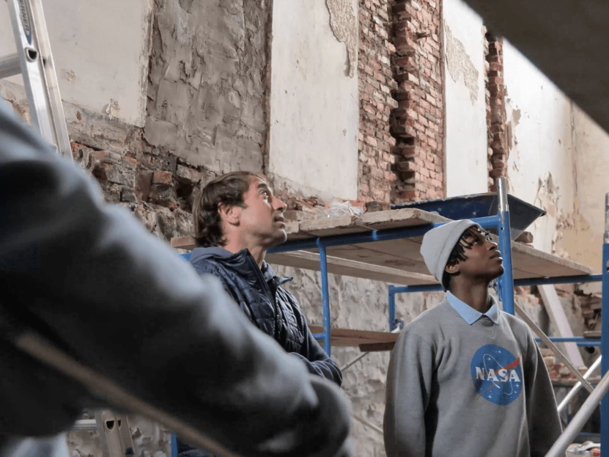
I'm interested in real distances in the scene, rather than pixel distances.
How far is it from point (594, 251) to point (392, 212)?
305 inches

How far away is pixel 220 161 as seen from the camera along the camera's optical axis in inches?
171

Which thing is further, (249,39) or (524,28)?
(249,39)

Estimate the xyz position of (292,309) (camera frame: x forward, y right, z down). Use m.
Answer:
(2.35, -0.04, 0.28)

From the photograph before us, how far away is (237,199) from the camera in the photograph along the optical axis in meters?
2.49

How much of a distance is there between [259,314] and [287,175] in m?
2.78

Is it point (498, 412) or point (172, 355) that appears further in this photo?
point (498, 412)

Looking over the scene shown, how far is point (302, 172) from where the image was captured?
16.4 ft

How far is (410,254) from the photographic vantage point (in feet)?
11.6

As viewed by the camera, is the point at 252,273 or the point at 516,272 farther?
the point at 516,272

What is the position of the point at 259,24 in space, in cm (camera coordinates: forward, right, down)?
(471, -31, -142)

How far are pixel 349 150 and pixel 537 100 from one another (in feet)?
14.6

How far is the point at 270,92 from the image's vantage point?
474 cm

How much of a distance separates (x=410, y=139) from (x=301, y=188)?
147 centimetres

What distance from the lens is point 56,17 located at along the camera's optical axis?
334 centimetres

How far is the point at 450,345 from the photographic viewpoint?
2172 mm

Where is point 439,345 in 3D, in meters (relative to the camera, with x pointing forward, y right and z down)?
(2.17, 0.43, 0.37)

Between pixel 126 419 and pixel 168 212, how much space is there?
7.15 ft

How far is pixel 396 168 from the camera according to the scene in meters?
6.02

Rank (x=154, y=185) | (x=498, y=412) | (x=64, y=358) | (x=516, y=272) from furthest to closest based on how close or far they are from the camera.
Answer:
(x=516, y=272)
(x=154, y=185)
(x=498, y=412)
(x=64, y=358)

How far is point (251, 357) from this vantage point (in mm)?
406

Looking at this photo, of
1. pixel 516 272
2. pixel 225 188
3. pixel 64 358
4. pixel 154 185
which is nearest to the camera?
pixel 64 358

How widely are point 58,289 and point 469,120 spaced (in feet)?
23.2
